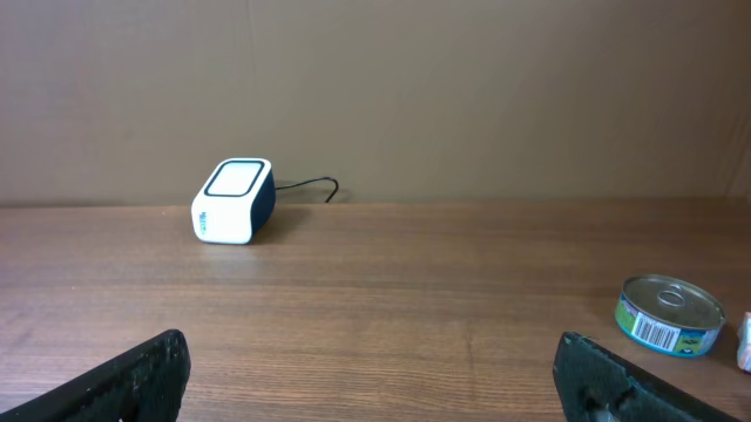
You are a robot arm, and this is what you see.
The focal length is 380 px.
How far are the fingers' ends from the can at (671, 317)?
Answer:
35.2 cm
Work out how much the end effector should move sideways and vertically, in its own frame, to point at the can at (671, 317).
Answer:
right: 25.8 cm, down: 14.9 cm
